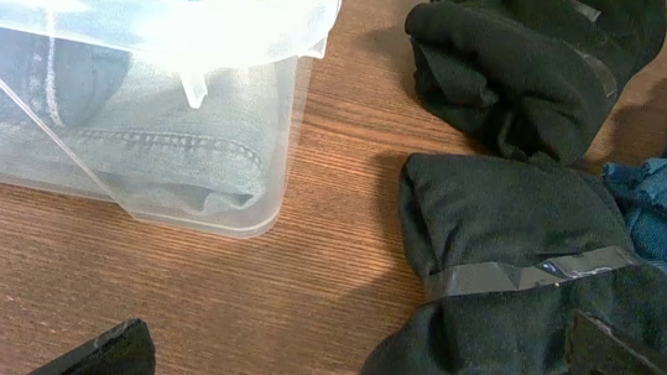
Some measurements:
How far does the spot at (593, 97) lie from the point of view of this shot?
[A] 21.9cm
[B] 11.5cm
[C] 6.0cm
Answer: [A]
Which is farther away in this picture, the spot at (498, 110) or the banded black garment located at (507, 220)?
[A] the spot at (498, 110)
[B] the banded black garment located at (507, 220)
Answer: [A]
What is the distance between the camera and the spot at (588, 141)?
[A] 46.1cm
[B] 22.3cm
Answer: [B]
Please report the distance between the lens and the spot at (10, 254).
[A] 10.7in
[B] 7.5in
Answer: [B]
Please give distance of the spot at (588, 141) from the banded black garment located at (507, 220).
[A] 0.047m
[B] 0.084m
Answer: [B]
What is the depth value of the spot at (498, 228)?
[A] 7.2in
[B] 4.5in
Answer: [A]
